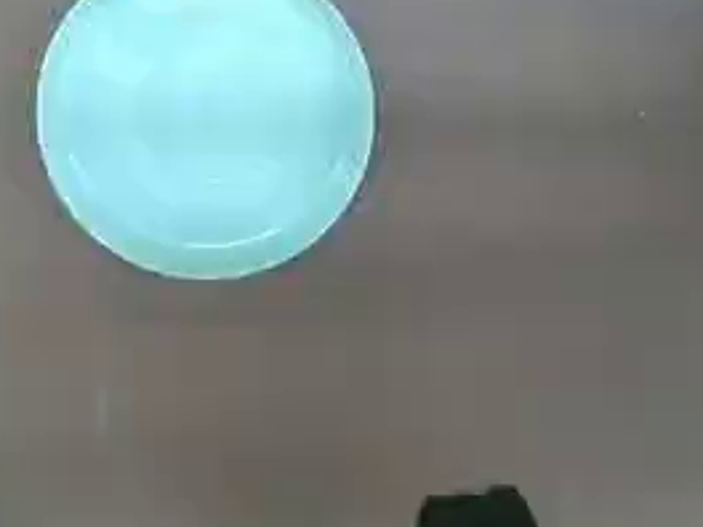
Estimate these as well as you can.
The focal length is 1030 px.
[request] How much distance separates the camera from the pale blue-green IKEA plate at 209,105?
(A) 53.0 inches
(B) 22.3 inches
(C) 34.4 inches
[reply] (B) 22.3 inches
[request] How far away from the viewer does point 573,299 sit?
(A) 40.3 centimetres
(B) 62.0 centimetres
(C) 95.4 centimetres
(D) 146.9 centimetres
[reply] (B) 62.0 centimetres
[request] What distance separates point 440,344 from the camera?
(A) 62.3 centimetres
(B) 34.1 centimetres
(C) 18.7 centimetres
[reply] (A) 62.3 centimetres
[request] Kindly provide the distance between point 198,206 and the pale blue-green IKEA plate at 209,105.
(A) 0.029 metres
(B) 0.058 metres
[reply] (B) 0.058 metres
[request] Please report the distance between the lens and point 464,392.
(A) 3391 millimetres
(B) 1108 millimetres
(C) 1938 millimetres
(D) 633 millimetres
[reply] (D) 633 millimetres
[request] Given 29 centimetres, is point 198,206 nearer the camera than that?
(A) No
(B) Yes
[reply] (A) No
